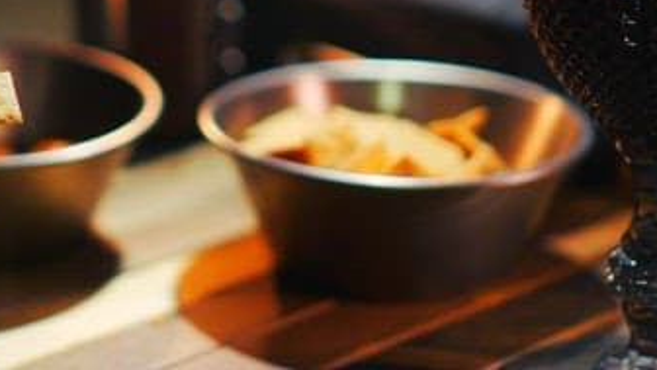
Before I go further, how long is the bowl rim located at (x=394, y=73)? Report lengths in inches. Digits only. 5
